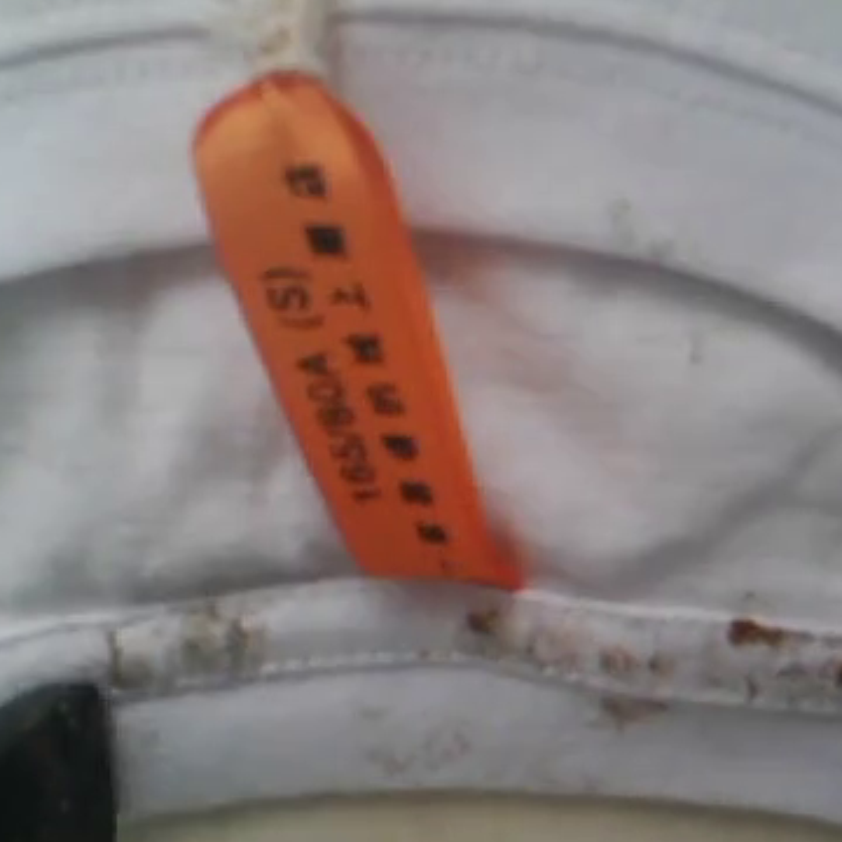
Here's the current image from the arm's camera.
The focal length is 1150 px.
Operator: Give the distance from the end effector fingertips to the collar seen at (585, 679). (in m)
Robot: I'd put it at 0.011 metres.
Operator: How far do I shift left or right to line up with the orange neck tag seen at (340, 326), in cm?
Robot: For the orange neck tag seen at (340, 326): 2.0 centimetres left.
